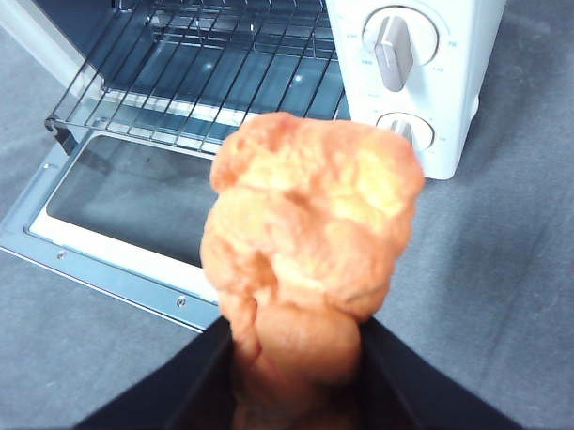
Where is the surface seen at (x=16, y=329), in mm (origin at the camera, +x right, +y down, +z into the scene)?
(-238, 101, 378)

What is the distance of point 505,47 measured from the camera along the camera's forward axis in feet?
1.227

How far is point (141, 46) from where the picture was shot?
0.447 meters

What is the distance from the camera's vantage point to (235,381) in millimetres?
97

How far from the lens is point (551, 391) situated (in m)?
0.254

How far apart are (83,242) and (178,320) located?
13.3 centimetres

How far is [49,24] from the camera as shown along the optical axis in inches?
13.75

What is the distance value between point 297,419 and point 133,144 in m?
0.405

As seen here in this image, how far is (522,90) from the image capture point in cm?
35.0

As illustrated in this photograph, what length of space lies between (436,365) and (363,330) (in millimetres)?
206

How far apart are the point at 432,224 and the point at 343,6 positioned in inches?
7.08

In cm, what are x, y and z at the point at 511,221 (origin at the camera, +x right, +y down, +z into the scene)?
(16.2, 0.4, 30.5)

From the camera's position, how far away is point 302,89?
1.332 feet

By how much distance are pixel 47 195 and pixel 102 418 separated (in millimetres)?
433

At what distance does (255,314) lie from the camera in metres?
0.093

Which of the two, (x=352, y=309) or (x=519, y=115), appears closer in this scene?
(x=352, y=309)

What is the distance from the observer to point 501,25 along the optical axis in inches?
15.19

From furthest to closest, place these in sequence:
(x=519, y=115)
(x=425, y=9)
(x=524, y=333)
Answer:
(x=519, y=115)
(x=524, y=333)
(x=425, y=9)

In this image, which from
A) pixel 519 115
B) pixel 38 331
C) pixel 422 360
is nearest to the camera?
pixel 422 360

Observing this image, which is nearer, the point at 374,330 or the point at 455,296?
the point at 374,330

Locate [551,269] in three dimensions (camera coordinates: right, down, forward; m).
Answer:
(0.178, 0.037, 0.284)

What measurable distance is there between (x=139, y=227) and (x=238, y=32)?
0.232 m

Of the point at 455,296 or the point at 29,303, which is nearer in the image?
the point at 455,296
